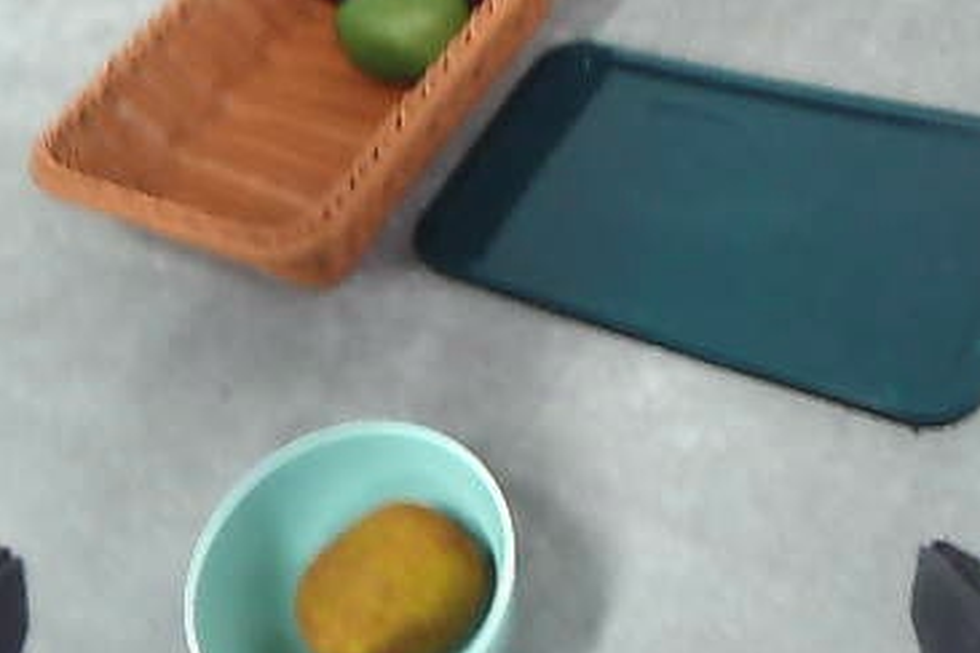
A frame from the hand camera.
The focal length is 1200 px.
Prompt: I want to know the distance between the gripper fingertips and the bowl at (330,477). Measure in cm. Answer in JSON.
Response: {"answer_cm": 35.2}

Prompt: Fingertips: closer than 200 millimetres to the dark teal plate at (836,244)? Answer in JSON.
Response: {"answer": false}

